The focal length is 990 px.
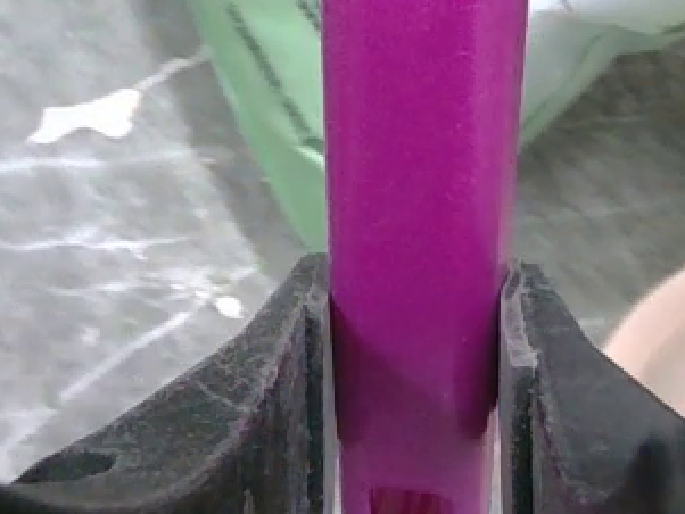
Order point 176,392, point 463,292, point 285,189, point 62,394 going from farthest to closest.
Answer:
point 62,394 → point 285,189 → point 463,292 → point 176,392

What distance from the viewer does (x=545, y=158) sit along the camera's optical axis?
14.02 inches

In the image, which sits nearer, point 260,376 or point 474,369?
point 260,376

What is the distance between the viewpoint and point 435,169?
0.113 m

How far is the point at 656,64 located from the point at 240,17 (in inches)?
6.60

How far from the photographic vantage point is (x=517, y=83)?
0.365 feet

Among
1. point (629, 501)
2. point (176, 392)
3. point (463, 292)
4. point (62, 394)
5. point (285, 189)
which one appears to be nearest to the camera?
point (629, 501)

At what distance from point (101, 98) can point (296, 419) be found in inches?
11.10

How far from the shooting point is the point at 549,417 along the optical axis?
0.285 ft

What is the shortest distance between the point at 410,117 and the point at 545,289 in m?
0.033

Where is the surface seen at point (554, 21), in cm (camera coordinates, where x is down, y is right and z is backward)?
(-6.2, 5.6, -25.0)

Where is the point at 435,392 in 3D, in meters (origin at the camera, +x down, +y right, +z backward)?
(0.018, 0.013, -0.132)

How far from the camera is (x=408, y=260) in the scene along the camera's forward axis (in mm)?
121

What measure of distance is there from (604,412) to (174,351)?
10.87 inches

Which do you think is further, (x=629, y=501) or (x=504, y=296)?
(x=504, y=296)

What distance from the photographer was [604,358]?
0.330ft

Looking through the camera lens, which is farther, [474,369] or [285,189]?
[285,189]

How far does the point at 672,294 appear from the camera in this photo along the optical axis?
0.894 ft

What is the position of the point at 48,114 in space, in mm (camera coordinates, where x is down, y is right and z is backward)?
(-50, -101, -357)

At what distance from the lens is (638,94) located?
36.3 centimetres

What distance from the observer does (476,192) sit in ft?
0.376

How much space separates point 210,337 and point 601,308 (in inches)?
5.47

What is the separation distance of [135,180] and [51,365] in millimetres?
67
